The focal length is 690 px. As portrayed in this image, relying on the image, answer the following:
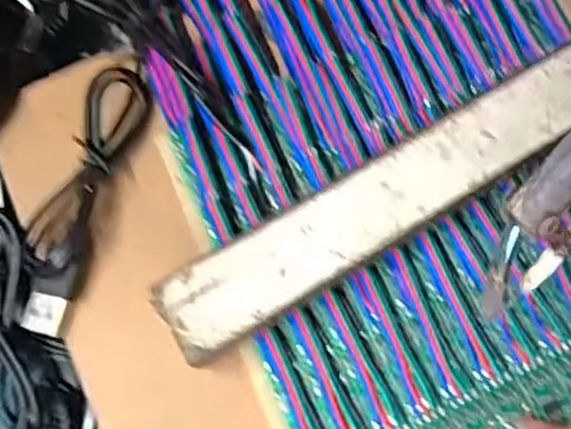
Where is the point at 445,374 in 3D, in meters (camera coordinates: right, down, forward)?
(0.052, 0.052, 0.220)

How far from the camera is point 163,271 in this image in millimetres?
248

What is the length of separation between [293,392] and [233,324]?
0.032 m

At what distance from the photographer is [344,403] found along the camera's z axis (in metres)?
0.222

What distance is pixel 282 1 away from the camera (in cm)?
26.8

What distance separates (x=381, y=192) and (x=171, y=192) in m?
0.080

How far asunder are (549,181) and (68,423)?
0.616 ft

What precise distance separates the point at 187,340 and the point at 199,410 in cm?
3.2

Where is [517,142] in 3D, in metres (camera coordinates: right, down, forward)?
(0.076, -0.024, 0.218)

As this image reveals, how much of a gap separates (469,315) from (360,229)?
1.89 inches

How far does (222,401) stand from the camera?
232mm

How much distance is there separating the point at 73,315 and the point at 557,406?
162mm

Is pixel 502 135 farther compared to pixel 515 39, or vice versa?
pixel 515 39

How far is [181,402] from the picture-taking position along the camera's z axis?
23.5 centimetres

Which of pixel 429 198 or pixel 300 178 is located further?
pixel 300 178

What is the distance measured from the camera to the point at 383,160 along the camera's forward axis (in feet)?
0.731

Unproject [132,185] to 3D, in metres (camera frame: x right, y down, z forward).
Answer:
(-0.054, -0.011, 0.260)

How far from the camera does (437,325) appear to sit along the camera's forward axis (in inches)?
8.90

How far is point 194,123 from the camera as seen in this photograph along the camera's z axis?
252 mm

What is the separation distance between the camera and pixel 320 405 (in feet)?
0.733
